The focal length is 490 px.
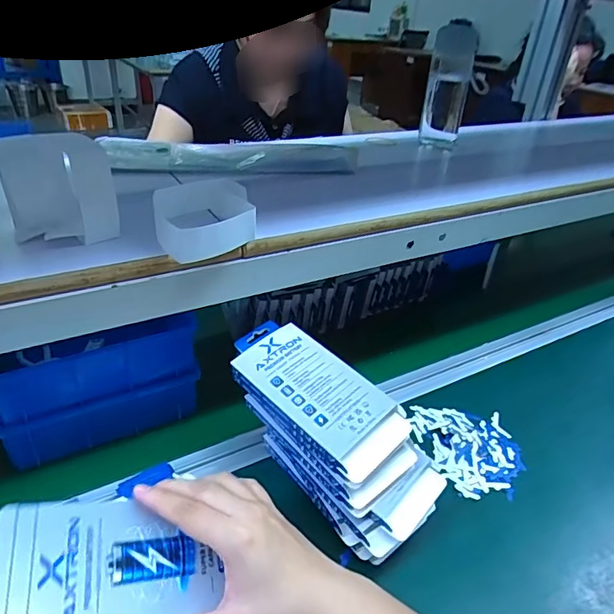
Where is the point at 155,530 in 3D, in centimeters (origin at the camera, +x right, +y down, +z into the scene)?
(-10.5, 15.5, 34.2)

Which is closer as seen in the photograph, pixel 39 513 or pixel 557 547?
pixel 39 513

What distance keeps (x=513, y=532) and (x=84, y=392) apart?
1.441ft

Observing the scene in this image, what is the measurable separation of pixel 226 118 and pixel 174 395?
68.3 centimetres

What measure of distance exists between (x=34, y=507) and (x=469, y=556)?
0.367 metres

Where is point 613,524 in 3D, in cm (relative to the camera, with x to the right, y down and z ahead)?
(30.4, 21.6, 48.9)

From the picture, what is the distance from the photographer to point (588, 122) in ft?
3.756

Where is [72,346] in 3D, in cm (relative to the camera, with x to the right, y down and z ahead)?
(-25.3, 4.3, 53.2)

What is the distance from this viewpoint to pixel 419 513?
0.425 m

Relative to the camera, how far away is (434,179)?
764 mm

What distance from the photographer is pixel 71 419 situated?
1.574 feet

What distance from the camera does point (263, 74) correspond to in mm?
1020

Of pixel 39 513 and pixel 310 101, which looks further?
pixel 310 101

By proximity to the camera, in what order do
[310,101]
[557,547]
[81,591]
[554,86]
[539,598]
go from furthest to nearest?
1. [310,101]
2. [554,86]
3. [557,547]
4. [539,598]
5. [81,591]

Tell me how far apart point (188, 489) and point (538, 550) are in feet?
1.117

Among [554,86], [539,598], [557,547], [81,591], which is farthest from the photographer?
[554,86]

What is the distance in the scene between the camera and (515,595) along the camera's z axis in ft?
1.403

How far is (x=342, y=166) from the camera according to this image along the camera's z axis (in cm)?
60.7

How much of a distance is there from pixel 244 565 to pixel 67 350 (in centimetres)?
32.6

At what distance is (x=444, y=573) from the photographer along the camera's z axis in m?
0.436

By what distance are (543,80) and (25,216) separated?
3.251 ft

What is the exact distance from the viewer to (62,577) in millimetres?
300

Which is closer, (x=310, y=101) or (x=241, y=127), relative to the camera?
(x=241, y=127)
